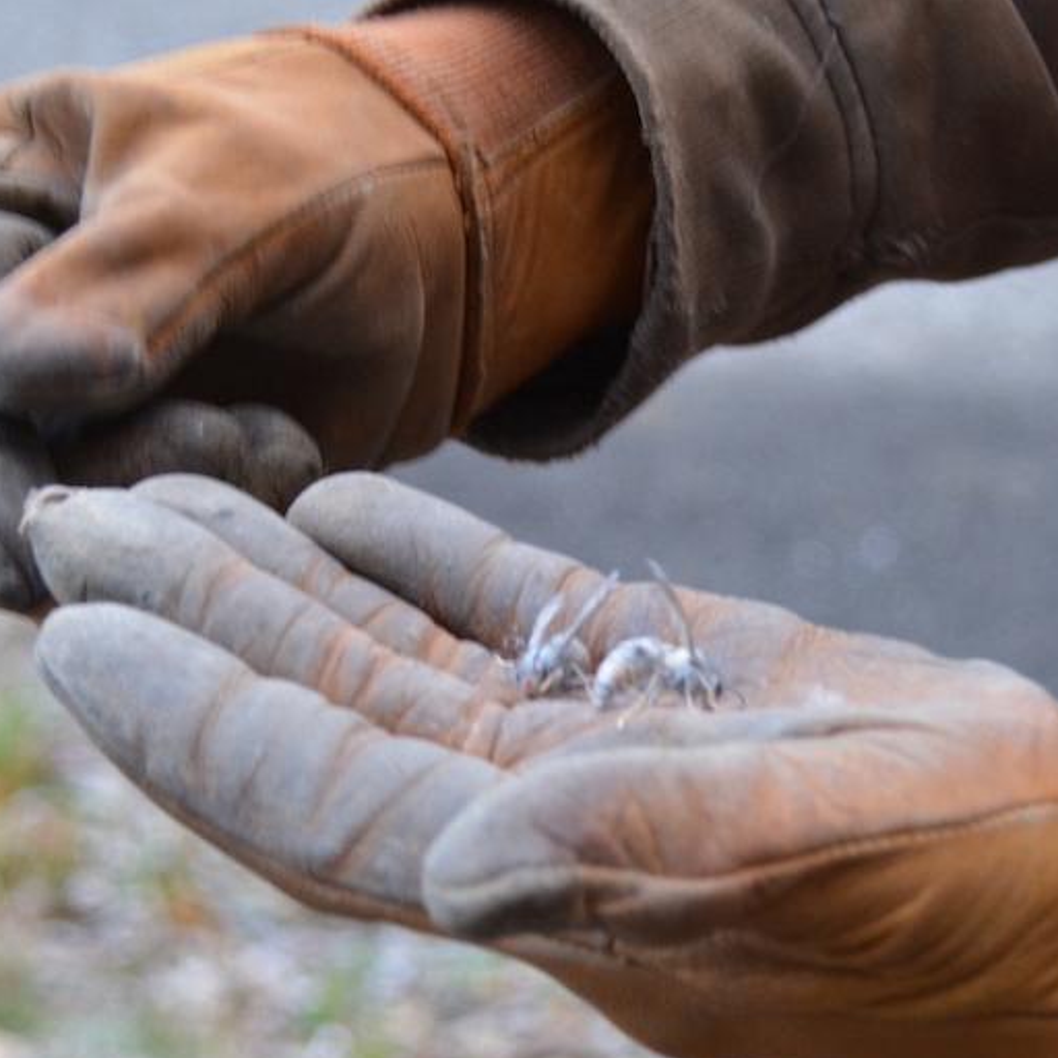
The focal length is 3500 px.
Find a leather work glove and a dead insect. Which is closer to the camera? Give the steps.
Leather work glove: pixel (654, 813), depth ≈ 54.8 cm
Dead insect: pixel (658, 664), depth ≈ 63.7 cm
Comparison: 54.8 < 63.7
Closer to the camera: leather work glove
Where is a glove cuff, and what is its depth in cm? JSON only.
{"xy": [521, 172], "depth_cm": 73.3}
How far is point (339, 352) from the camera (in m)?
0.718
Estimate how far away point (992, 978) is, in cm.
57.3
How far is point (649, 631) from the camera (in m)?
0.648
